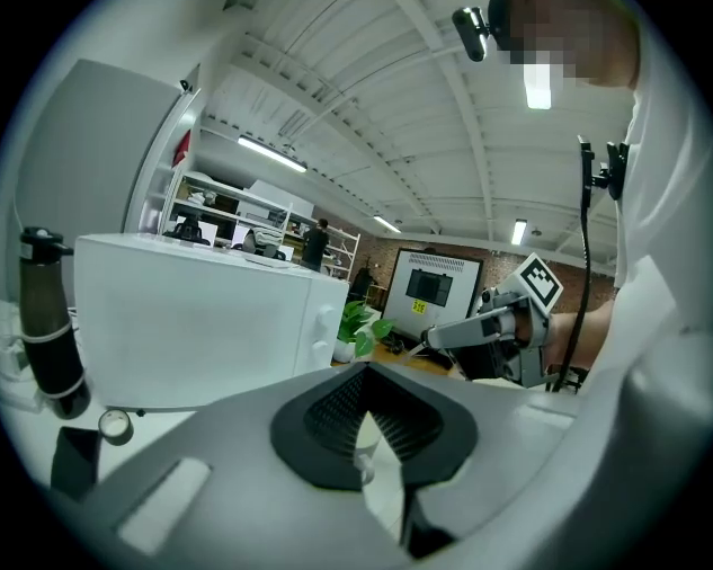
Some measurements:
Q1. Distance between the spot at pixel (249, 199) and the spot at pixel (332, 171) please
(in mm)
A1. 1739 millimetres.

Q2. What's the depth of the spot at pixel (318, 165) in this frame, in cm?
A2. 296.1 centimetres.

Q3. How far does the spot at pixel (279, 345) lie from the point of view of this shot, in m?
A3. 0.278 metres.

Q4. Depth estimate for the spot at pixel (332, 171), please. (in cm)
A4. 313.3 centimetres.

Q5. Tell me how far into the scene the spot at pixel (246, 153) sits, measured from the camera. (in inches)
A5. 100.0 inches.

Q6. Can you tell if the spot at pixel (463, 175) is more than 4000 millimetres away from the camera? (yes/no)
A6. No.

